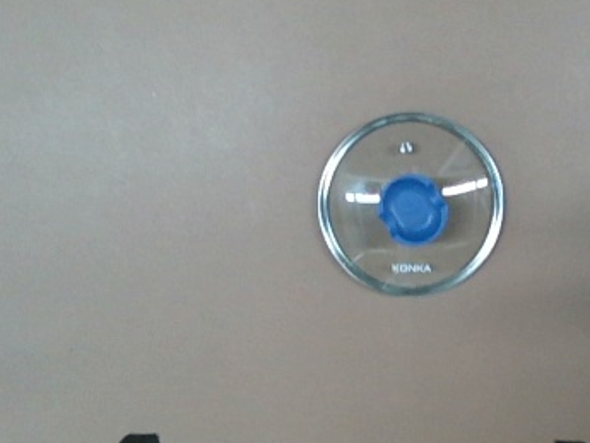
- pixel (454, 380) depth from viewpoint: 62.7 centimetres.
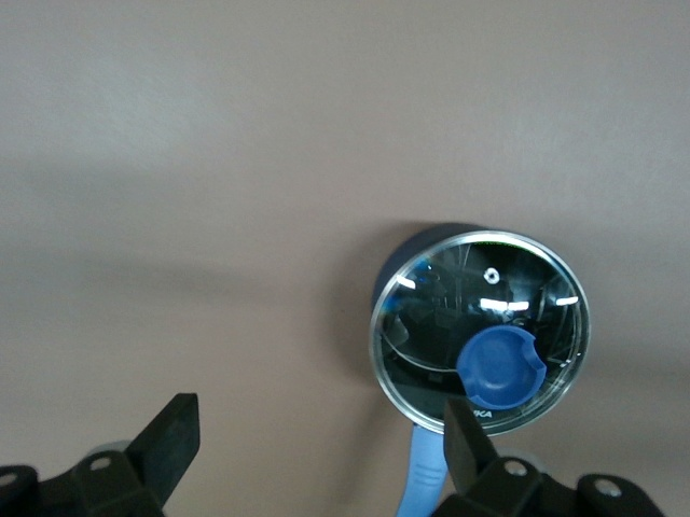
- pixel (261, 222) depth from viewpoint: 39.1 centimetres.
